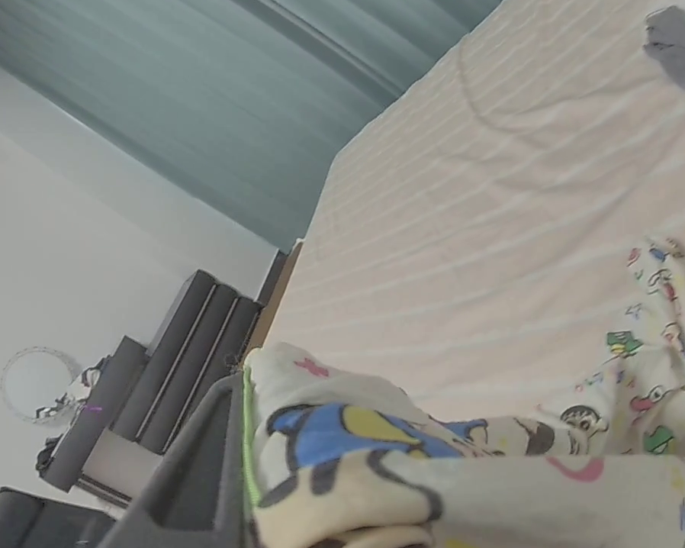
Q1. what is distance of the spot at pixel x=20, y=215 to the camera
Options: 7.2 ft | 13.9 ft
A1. 7.2 ft

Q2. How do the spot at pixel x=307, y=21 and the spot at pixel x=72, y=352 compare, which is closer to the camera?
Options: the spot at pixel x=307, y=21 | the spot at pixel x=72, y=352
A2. the spot at pixel x=307, y=21

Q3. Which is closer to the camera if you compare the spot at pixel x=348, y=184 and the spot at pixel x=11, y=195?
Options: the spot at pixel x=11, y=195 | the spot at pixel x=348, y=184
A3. the spot at pixel x=348, y=184

